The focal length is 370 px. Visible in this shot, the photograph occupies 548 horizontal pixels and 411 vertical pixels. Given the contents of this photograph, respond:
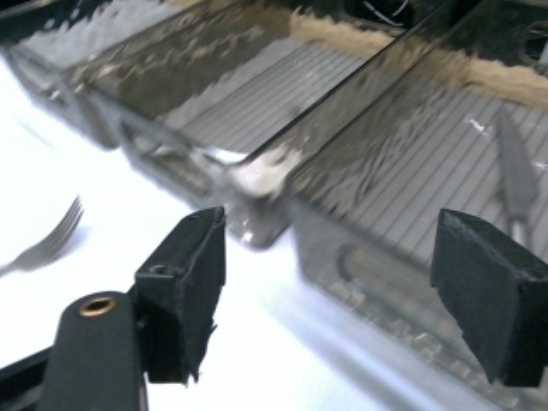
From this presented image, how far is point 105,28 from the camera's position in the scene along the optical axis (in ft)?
1.387

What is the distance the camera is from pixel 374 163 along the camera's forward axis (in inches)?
9.58

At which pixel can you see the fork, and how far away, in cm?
[23,257], 25.7 cm

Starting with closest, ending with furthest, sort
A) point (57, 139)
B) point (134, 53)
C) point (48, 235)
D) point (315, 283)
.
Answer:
point (315, 283), point (48, 235), point (134, 53), point (57, 139)

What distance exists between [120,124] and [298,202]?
148mm

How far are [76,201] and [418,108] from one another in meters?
0.254

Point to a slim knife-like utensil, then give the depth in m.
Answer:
[518,166], 0.255 m

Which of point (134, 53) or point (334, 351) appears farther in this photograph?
point (134, 53)

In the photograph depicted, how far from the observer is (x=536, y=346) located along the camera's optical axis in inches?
2.58

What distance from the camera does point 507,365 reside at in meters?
0.067

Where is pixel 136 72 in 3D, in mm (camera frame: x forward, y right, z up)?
(302, -110, 106)

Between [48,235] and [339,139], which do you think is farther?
[48,235]

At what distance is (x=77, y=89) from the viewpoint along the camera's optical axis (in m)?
0.281

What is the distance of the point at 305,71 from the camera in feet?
1.216

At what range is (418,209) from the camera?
24.2 cm

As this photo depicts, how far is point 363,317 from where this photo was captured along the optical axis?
0.193 meters

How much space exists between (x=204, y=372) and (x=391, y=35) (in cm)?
33.1

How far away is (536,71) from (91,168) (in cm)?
36.9

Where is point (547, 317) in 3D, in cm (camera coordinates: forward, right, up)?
(6.4, 4.9, -2.0)
